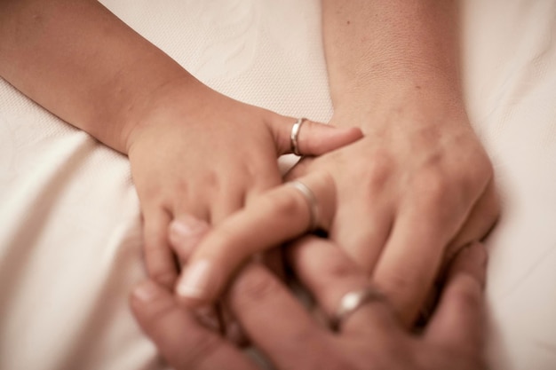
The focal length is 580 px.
the silver wedding ring at (353, 304) longest visible dimension (m) ... 0.021
